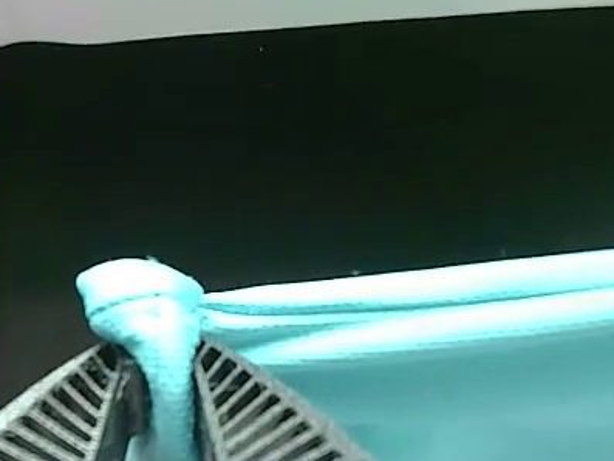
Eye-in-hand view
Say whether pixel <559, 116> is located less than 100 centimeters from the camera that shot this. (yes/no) Yes
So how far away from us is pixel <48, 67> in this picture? 42.7 centimeters or so.
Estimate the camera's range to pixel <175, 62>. It's about 43.2 centimeters away.
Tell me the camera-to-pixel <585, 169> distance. The camera is 40.7 centimeters from pixel <585, 169>.
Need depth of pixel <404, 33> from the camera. Roughly 45.0 centimeters.
